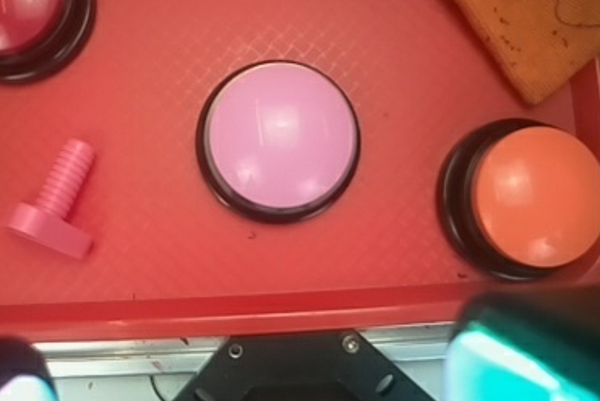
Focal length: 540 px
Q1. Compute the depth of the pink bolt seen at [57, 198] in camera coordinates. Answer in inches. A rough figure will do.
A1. About 10 in.

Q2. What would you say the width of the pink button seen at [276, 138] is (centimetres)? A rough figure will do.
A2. Roughly 8 cm.

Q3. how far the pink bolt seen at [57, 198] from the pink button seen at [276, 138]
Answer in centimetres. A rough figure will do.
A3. It comes to 11 cm.

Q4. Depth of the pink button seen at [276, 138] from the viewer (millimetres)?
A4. Around 255 mm.

